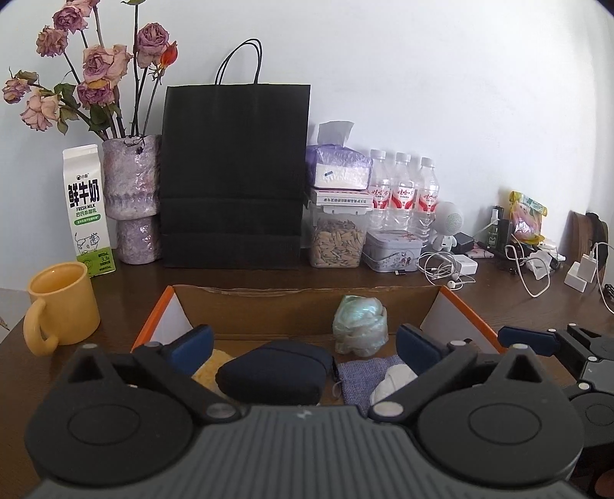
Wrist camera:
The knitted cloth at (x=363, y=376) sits 268 millimeters from the camera.
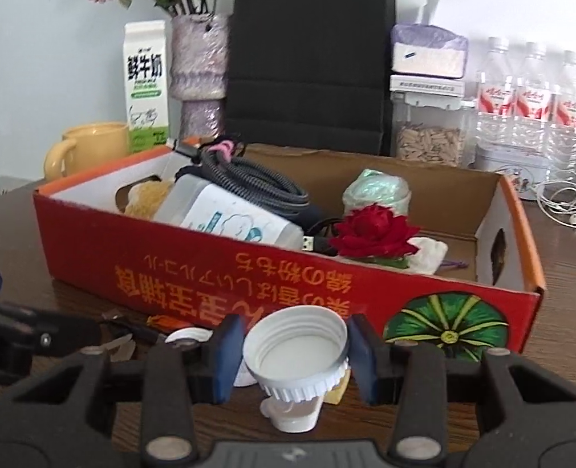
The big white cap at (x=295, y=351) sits 140 millimeters from the camera.
